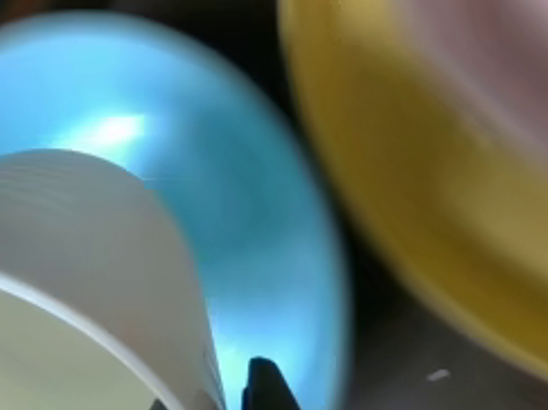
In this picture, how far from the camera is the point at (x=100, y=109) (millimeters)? Approximately 170 mm.
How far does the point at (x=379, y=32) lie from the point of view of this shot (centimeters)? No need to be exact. Approximately 18 cm.
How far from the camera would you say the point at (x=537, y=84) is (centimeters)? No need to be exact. Maybe 17 cm.
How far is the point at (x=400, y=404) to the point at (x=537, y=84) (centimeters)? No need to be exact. It comes to 8 cm.
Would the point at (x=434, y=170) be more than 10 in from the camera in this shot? No
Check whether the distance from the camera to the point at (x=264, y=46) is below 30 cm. Yes
